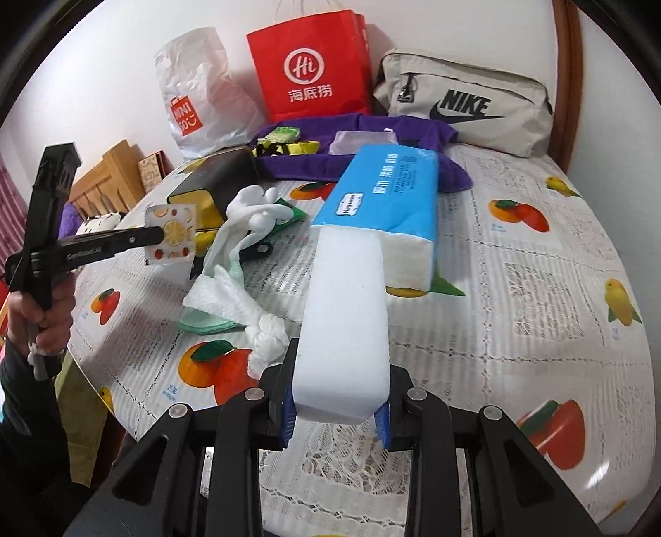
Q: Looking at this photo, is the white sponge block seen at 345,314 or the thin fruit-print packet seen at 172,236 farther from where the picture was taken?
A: the thin fruit-print packet
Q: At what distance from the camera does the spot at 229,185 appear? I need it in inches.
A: 11.2 inches
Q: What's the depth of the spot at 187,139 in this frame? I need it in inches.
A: 18.6 inches
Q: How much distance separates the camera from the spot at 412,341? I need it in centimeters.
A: 16.7 centimeters
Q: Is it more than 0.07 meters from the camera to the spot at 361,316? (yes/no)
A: yes
